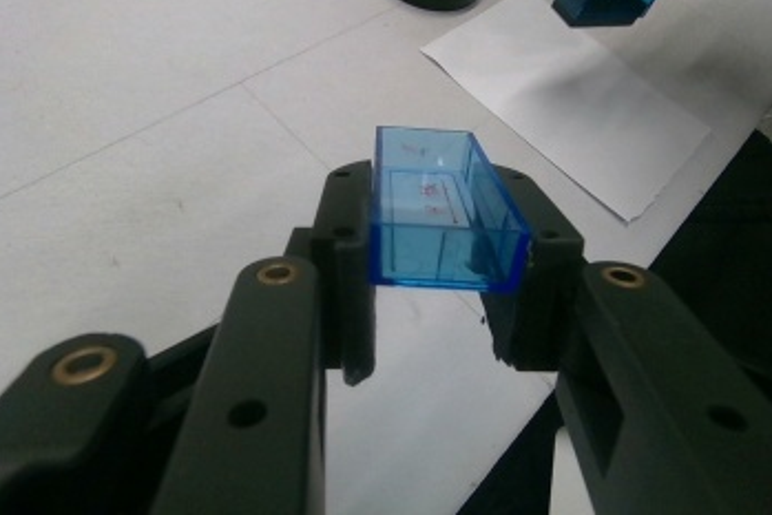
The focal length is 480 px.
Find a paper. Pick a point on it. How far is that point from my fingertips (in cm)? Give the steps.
Where the fingertips would meet: pixel (412, 229), depth ~ 10.8 cm
Paper: pixel (618, 135), depth ~ 26.7 cm
Ahead = object depth - fingertip depth = 26.7 - 10.8 = 15.9 cm
Right of the fingertips ~ 12.2 cm
Down from the fingertips ~ -5.9 cm
Distance = sqrt(ahead**2 + right**2 + down**2) = sqrt(15.9**2 + 12.2**2 + (-5.9)**2) = 20.9 cm
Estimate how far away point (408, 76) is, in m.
0.257
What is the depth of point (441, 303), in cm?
19.8
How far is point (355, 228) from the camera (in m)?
0.090
